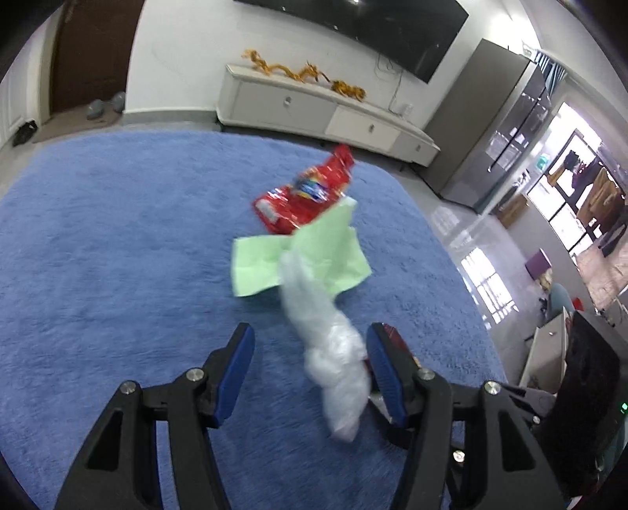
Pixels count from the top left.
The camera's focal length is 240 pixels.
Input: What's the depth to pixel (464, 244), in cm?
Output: 157.9 centimeters
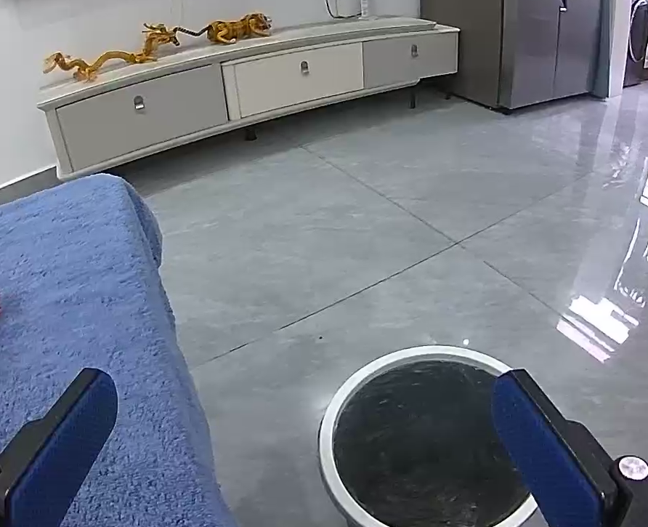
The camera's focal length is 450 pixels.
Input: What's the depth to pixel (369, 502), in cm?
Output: 52.7 centimeters
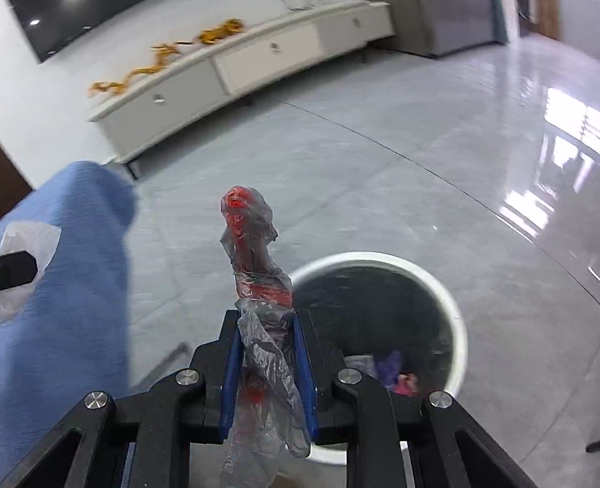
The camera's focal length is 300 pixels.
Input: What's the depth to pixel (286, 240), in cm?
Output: 79.8 centimeters
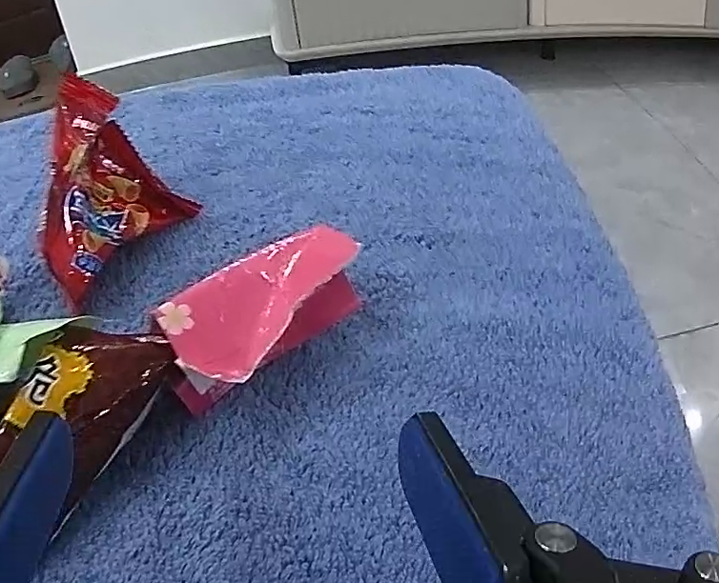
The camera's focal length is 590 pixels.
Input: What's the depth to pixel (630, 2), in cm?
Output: 130.9 centimeters
